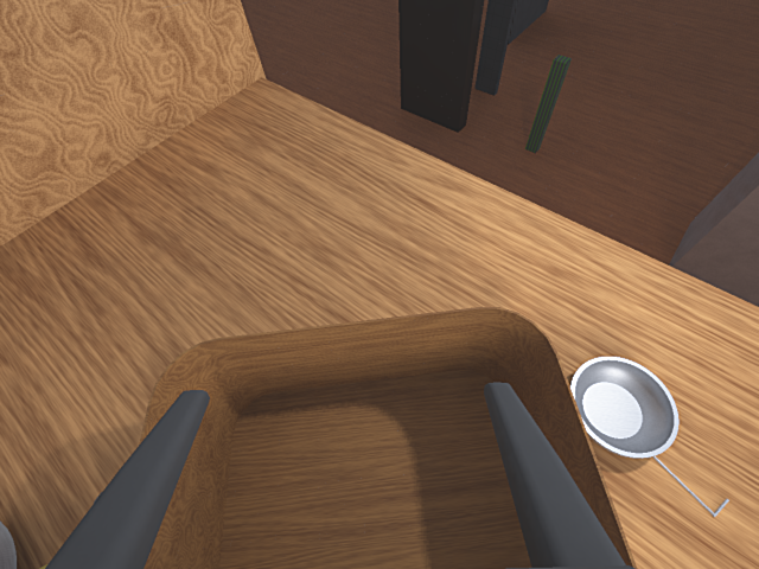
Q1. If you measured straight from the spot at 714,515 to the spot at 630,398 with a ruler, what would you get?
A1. 14.0 centimeters

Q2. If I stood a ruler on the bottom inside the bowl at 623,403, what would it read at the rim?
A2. 3.0 centimeters

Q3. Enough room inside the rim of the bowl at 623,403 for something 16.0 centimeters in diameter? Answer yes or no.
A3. no

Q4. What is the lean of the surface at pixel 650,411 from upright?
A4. 53°

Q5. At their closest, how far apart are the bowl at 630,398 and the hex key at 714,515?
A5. 1.7 centimeters

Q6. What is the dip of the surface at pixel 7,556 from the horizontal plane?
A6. 25°

